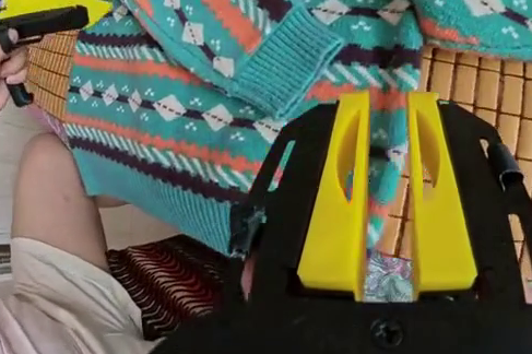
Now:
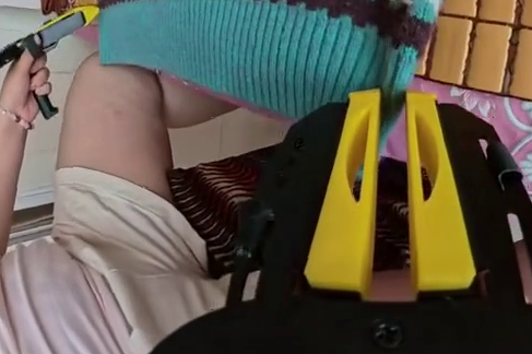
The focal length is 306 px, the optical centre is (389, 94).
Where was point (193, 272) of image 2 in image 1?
[135, 334]
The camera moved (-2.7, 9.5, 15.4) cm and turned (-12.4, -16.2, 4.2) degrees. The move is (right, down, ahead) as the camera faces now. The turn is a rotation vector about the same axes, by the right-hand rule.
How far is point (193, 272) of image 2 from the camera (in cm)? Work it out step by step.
Same point in image 1: (135, 334)
Lens distortion: too large to triangulate
Depth by eye ≈ 26.7 cm
